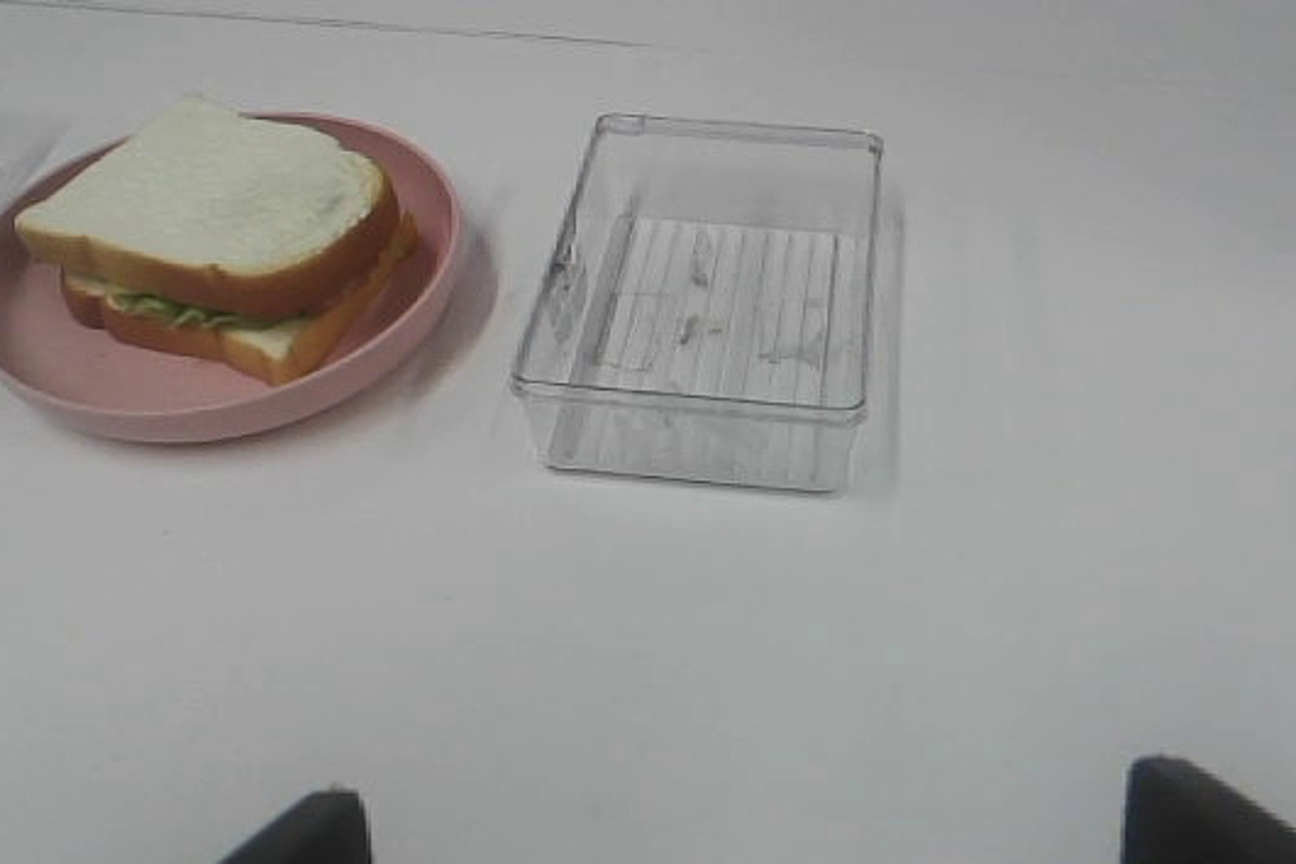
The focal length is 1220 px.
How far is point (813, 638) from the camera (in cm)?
42.6
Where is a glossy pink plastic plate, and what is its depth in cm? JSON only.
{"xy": [108, 389], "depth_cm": 49.9}
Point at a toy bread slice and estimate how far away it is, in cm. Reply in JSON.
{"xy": [223, 208], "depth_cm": 49.6}
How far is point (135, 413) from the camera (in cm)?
45.8
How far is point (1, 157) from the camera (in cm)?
61.3
